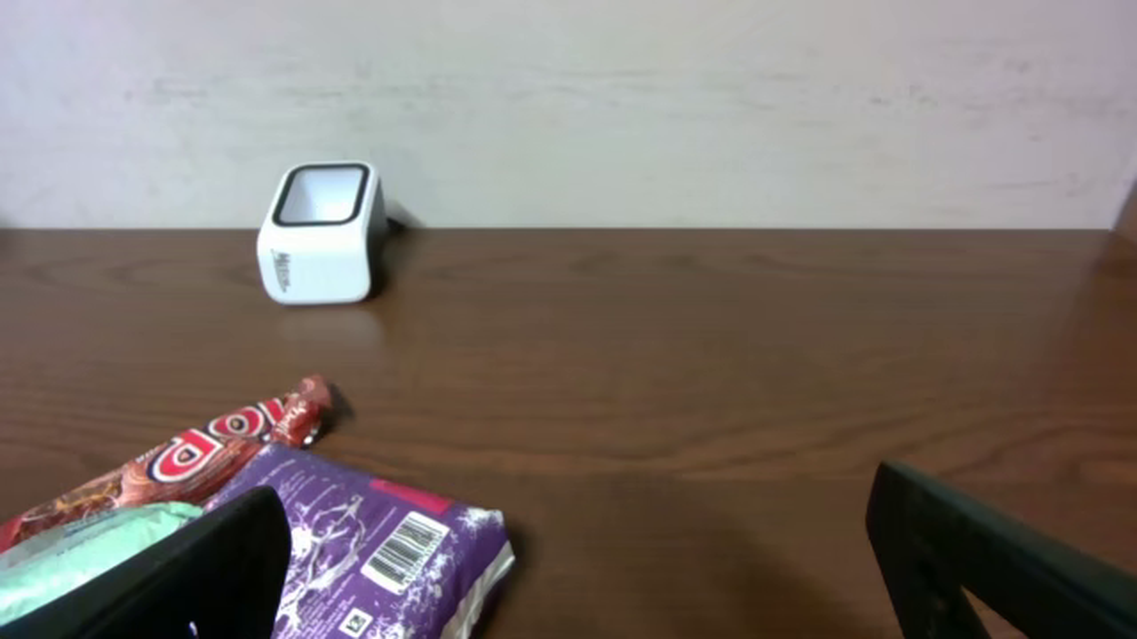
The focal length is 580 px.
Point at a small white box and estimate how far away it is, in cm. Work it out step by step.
Pixel: (313, 260)
Edges: (260, 233), (370, 233)
Size in pixels = 370 - 260 = 110 px
Physical size ≈ 8.7 cm
Depth = focal length * physical size / size in pixels = 580 * 8.7 / 110 = 45.9 cm
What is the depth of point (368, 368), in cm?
40.4
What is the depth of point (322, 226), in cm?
45.5
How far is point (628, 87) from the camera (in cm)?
53.4
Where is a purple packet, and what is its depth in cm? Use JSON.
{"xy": [400, 561], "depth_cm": 20.5}
